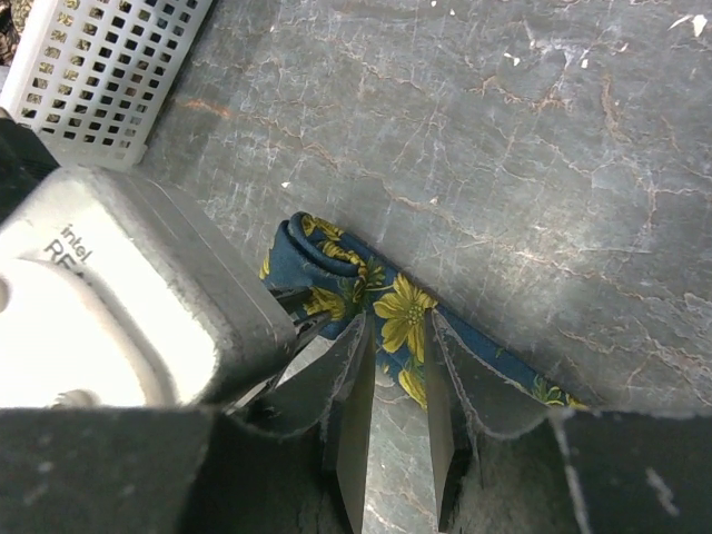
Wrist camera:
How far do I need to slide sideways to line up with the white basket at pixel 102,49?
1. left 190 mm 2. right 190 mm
1
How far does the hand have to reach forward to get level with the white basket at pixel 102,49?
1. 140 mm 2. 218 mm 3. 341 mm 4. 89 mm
2
